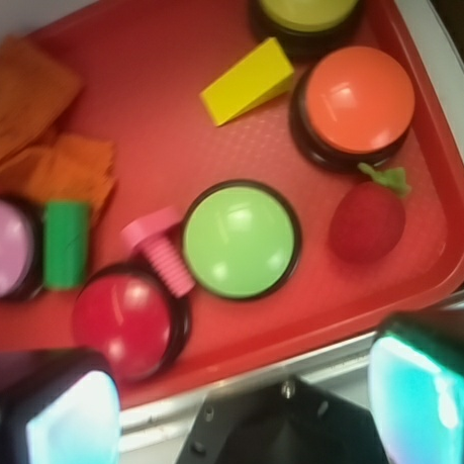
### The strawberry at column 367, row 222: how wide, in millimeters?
around 43 mm

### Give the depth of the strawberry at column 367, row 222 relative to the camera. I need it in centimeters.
around 20.3 cm

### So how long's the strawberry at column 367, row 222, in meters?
around 0.062 m

